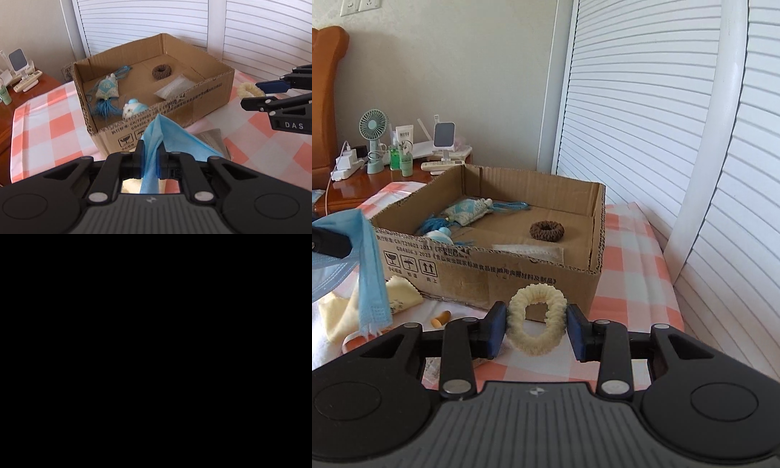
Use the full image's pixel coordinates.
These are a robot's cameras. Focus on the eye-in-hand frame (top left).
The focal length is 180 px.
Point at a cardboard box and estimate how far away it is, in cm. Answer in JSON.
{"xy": [201, 94], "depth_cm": 26.9}
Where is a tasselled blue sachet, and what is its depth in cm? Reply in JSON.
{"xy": [106, 90], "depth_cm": 35.2}
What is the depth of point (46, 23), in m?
0.780
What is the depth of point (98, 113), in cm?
31.3
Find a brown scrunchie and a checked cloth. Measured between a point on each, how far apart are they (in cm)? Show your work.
Brown scrunchie: pixel (161, 71), depth ~ 41.1 cm
Checked cloth: pixel (51, 123), depth ~ 34.8 cm
Gap in the image plane ~ 26.7 cm
Depth gap = 41.1 - 34.8 = 6.3 cm
Straight-line distance = sqrt(gap in the image plane**2 + depth gap**2) = sqrt(26.7**2 + 6.3**2) = 27.4 cm
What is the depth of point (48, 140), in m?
0.308
